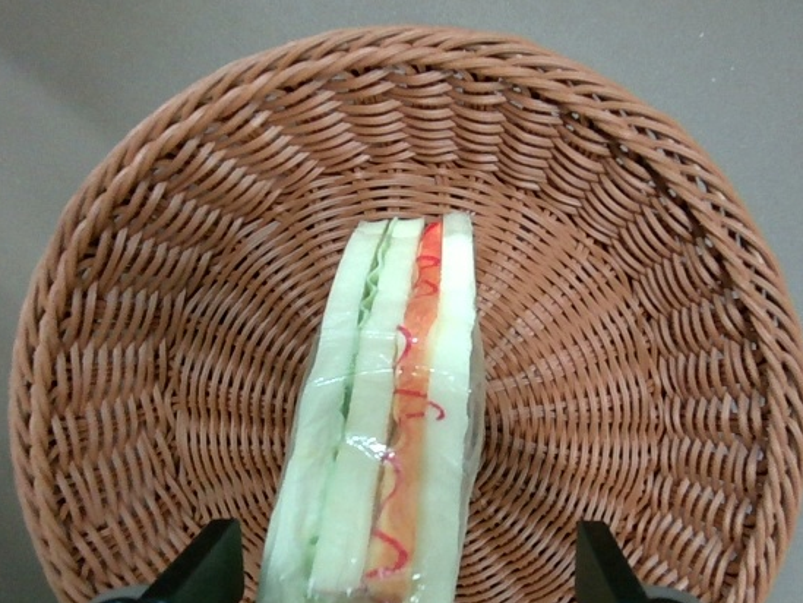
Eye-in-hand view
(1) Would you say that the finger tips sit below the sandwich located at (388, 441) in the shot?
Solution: Yes.
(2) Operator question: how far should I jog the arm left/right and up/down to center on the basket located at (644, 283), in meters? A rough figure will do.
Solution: To line the gripper up with the basket located at (644, 283), it should move 0.09 m right and 0.07 m up.
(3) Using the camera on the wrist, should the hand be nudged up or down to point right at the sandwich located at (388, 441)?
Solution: In the gripper's camera frame, the direction toward the sandwich located at (388, 441) is up.
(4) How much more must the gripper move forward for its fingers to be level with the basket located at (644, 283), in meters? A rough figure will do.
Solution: Looking down the gripper's axis, the fingertips are behind the basket located at (644, 283) by 0.08 m.
